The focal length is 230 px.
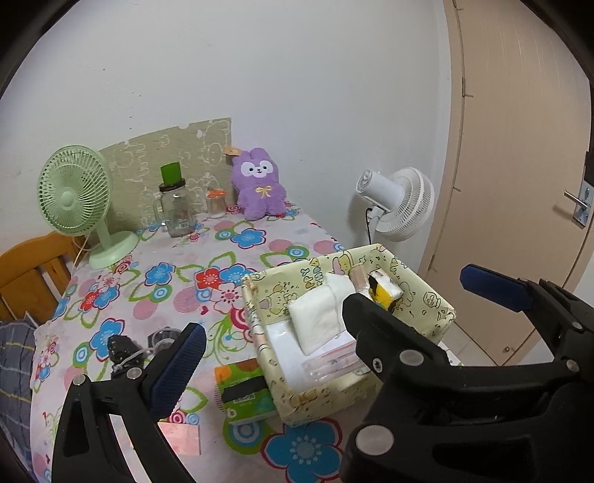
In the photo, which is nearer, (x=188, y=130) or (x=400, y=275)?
(x=400, y=275)

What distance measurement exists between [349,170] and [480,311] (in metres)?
1.010

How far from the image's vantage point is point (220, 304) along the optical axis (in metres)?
0.347

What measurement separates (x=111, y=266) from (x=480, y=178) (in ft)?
4.693

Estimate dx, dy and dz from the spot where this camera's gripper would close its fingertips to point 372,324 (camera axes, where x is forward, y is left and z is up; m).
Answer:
(-0.053, -0.027, 0.012)

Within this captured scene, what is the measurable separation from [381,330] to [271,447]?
0.205 m

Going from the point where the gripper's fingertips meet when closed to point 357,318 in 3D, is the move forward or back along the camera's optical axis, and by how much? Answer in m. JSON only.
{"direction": "back", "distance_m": 0.044}

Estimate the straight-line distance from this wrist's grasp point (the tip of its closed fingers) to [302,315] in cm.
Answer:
12.1

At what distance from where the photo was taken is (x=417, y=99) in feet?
2.394

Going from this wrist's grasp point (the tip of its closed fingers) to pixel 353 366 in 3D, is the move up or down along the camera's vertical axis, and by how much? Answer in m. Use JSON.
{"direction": "down", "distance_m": 0.086}

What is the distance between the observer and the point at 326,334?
270 mm

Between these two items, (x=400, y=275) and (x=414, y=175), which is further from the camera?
(x=414, y=175)

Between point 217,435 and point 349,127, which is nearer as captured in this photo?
point 217,435

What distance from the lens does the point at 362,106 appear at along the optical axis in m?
0.682

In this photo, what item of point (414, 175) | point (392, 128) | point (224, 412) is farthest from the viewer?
point (392, 128)

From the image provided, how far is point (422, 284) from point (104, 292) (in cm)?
57.4

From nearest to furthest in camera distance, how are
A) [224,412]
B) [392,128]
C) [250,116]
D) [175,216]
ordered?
[224,412], [175,216], [250,116], [392,128]

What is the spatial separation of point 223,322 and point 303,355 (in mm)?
131

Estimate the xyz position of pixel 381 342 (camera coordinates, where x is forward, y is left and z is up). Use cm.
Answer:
(6.6, -2.6, -2.6)

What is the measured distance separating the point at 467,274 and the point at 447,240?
1.182m

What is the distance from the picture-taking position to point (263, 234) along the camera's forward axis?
1.737ft

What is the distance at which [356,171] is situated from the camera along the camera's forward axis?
82.6 cm

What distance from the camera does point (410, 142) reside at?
2.777 feet

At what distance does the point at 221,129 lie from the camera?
561mm

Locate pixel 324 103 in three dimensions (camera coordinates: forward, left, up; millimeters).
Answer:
(630, -83, 522)

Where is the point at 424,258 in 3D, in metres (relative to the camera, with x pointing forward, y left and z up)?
(1.267, -0.777, 0.009)

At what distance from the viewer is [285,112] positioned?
604 millimetres
